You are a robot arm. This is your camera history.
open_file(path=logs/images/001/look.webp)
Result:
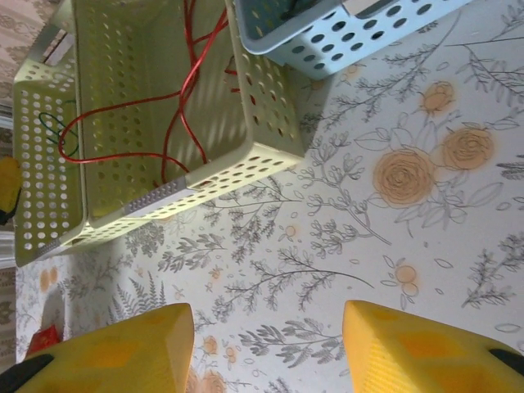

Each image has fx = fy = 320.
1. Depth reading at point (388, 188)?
0.222 m
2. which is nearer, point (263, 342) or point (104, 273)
point (263, 342)
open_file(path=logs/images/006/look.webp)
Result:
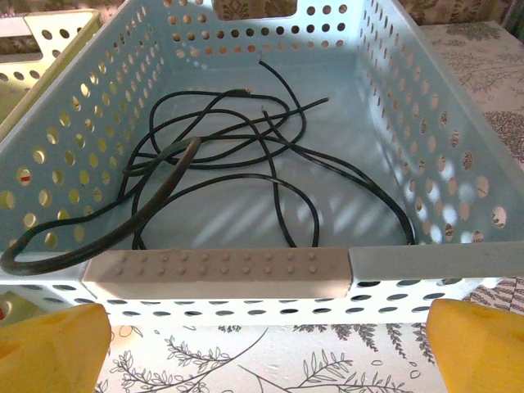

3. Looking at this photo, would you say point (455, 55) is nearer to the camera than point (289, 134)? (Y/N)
N
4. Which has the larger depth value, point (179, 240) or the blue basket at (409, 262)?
point (179, 240)
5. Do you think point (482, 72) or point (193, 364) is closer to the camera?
point (193, 364)
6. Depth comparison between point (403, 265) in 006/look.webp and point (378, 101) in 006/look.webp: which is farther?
point (378, 101) in 006/look.webp
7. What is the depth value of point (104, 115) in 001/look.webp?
0.346 m
